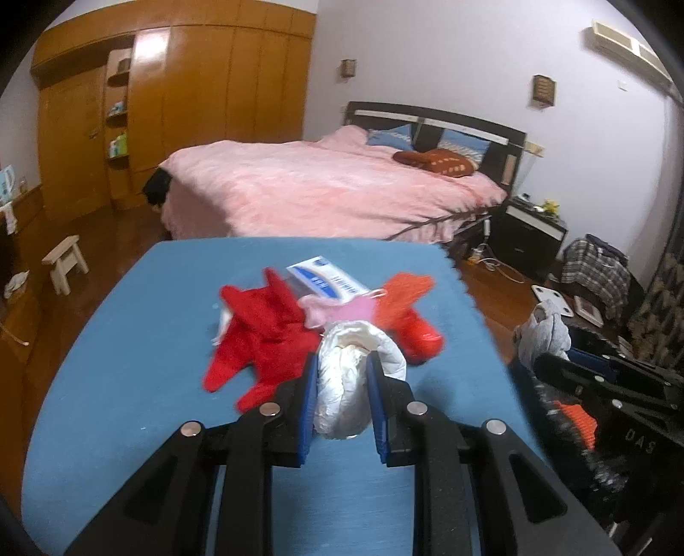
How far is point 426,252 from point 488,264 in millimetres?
1414

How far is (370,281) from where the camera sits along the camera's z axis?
0.39 m

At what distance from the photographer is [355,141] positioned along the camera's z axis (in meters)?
2.10

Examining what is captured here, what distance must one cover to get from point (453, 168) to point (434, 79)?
1.19 m

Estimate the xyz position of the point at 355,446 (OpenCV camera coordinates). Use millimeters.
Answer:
(12, 130, 192)

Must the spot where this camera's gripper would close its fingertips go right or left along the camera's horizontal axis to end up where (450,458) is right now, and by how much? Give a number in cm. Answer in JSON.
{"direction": "right", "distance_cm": 2.8}

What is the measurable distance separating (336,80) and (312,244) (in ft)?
10.30

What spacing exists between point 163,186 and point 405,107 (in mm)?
2193

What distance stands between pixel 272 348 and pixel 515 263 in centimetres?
193.6

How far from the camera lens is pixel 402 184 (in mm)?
922

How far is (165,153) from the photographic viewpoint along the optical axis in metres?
2.04

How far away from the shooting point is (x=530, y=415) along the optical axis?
202 mm

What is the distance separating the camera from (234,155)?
1198mm

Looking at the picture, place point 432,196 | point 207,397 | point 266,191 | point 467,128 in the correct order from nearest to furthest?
point 207,397 → point 266,191 → point 432,196 → point 467,128

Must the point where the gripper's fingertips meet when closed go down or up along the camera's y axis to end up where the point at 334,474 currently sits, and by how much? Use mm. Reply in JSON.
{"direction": "down", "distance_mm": 108}

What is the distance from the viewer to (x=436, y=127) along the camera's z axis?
6.178ft

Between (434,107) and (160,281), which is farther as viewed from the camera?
(434,107)

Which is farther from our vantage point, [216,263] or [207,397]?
[216,263]

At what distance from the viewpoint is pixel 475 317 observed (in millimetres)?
352

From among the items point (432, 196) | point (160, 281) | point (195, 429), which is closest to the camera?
point (195, 429)

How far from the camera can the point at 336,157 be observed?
1.36m

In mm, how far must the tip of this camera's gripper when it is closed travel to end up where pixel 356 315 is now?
109

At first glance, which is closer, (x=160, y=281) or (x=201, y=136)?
(x=160, y=281)

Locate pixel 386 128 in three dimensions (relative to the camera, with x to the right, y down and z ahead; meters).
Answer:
(0.439, -1.619, 2.221)

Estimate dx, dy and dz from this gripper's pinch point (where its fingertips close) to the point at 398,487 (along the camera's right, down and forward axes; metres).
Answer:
(0.045, 0.120, 0.030)

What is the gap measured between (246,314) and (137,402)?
0.15 meters

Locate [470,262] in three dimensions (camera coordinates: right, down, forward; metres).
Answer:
(0.862, -0.193, 1.613)
